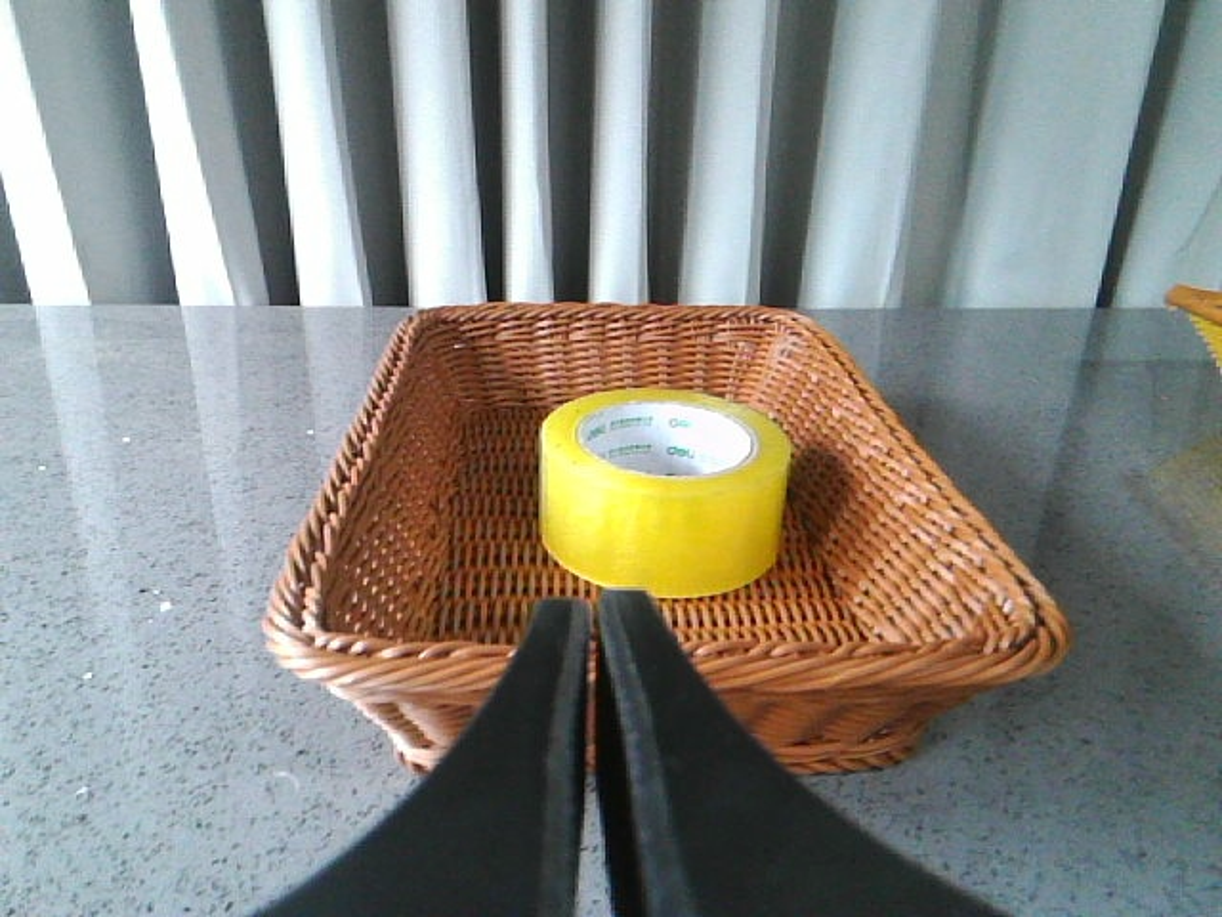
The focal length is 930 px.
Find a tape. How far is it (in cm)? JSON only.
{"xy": [669, 505], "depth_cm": 36.8}
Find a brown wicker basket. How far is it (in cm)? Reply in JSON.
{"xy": [898, 610], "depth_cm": 35.7}
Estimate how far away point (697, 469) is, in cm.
44.5
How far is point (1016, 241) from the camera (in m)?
0.801
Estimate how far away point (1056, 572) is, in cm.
43.3
